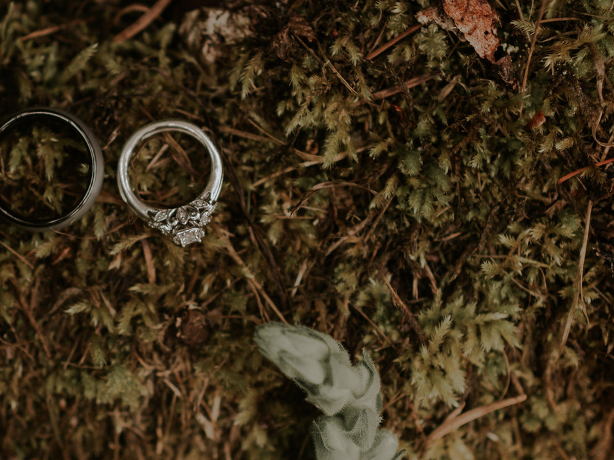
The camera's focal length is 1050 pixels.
grip width for the engagement ring at pixel column 188, row 212: 1.9 cm
